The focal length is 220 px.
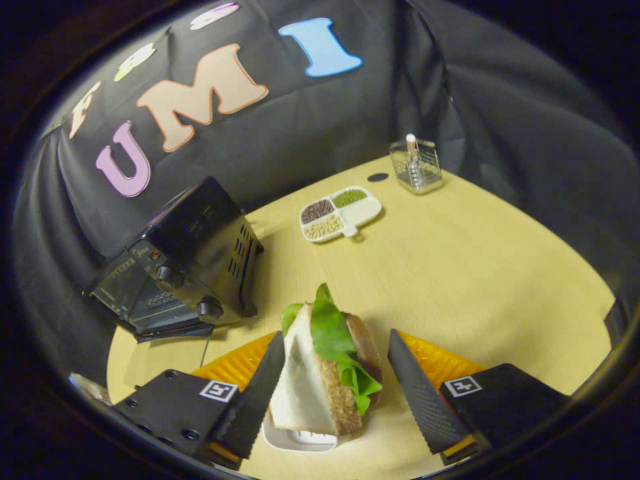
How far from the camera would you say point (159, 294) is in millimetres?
364

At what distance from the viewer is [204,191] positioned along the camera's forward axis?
0.304 meters

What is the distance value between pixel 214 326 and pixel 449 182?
50.5cm

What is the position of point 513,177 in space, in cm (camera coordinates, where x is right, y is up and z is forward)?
(63.0, 25.5, 48.1)

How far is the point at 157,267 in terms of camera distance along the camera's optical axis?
0.641 feet

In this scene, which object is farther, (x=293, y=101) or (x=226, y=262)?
(x=293, y=101)

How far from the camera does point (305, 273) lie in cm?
30.8

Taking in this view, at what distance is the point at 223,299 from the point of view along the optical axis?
0.836 feet

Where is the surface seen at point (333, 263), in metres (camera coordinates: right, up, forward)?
(0.018, -0.037, 0.305)

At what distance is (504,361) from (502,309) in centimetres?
6.3

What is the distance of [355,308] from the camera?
0.761ft

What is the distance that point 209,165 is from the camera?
1.895 feet

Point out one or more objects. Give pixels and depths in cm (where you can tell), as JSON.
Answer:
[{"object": "sandwich", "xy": [327, 373]}, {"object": "orange plate", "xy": [440, 363], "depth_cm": 8.3}, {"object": "toaster oven", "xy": [187, 260], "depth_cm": 22.0}]

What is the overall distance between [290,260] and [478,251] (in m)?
0.277

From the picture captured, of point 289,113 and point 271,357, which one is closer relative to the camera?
point 271,357

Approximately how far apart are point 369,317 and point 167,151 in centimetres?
75.2

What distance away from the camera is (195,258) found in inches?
9.26
